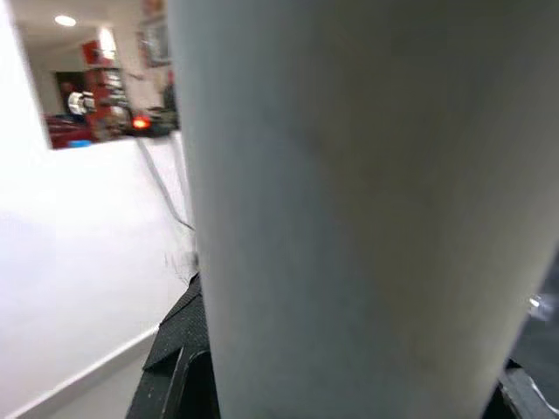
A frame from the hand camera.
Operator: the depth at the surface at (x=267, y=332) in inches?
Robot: roughly 2.1 inches
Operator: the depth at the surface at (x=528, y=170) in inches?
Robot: roughly 1.6 inches
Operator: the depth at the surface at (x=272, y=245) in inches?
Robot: roughly 1.8 inches
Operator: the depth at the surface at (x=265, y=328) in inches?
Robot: roughly 2.1 inches
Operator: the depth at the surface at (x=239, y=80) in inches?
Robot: roughly 1.6 inches
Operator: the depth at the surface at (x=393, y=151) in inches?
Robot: roughly 1.5 inches
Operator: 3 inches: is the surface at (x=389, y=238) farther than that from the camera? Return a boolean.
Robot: false
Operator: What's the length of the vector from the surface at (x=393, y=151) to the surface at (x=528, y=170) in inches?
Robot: roughly 0.7 inches
